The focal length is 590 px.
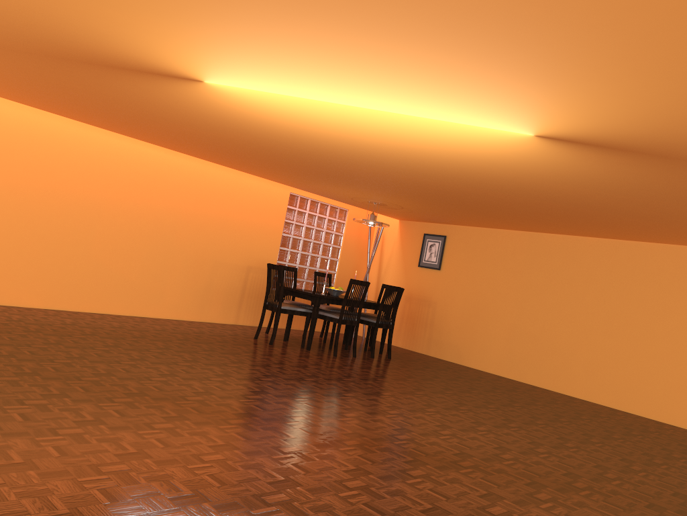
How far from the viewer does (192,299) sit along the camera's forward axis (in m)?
6.65

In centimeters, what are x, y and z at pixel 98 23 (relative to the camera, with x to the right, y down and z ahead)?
(-107, -102, 260)

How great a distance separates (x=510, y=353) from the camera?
6883 millimetres

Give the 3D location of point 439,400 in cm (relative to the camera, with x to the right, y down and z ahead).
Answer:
(75, 112, 466)

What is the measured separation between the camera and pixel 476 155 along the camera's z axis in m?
3.71

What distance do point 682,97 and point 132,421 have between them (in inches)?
104

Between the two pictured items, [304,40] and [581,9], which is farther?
[304,40]

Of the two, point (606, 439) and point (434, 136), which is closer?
point (434, 136)

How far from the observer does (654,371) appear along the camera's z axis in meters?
5.81

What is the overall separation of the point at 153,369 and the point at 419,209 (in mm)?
3806

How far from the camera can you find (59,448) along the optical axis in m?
2.24

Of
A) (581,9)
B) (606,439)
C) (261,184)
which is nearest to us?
(581,9)

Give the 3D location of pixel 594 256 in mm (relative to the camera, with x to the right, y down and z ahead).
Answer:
(2693, -18, 6377)

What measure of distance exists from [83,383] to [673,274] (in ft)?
17.5

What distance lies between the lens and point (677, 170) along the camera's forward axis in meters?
3.20

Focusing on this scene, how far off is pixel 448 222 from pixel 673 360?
116 inches

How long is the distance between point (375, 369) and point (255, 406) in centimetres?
237

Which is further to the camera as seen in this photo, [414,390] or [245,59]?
[414,390]

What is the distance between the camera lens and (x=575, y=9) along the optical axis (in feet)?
5.64

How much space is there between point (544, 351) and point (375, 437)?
156 inches

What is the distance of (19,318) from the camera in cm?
483

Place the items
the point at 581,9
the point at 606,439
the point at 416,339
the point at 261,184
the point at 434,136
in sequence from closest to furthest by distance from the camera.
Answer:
the point at 581,9, the point at 434,136, the point at 606,439, the point at 261,184, the point at 416,339

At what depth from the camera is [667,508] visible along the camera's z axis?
115 inches
